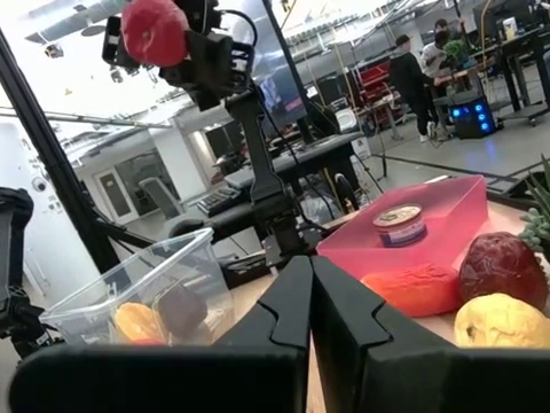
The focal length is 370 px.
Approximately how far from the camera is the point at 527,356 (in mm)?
35

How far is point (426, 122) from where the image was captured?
4.684 m

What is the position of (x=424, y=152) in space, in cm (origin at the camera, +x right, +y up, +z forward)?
(186.8, 67.9, 465.8)

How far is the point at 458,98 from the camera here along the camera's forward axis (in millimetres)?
4342

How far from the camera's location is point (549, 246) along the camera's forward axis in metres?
0.371

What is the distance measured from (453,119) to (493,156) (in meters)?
1.118

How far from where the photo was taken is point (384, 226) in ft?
2.072

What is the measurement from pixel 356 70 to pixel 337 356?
201.80 inches

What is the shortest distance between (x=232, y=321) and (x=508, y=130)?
4.566 m

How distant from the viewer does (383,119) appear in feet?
16.029

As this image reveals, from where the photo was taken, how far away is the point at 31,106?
68.7 centimetres

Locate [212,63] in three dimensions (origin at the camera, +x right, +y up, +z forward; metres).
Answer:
(-0.073, 0.167, 0.436)

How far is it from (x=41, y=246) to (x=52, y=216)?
305 mm

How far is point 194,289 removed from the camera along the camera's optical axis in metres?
0.572

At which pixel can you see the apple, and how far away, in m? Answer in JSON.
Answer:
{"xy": [156, 31], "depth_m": 0.398}

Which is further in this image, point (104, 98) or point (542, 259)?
point (104, 98)

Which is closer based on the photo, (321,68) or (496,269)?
(496,269)

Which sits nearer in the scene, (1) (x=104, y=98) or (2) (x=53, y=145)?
(2) (x=53, y=145)
